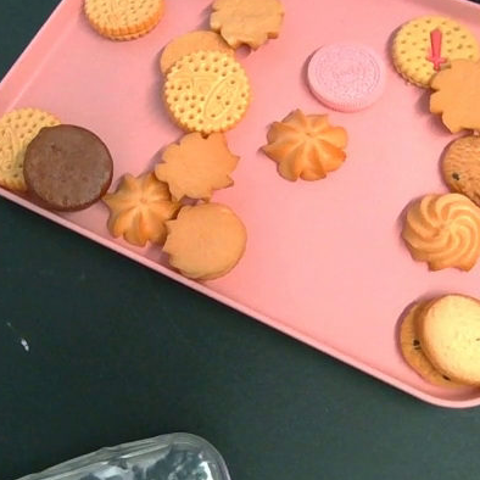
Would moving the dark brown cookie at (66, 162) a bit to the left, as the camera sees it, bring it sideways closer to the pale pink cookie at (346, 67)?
no

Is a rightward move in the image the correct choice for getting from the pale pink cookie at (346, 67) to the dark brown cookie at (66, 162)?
no

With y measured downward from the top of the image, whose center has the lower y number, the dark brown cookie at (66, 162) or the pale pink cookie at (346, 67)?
the pale pink cookie

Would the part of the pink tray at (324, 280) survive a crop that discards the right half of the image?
no

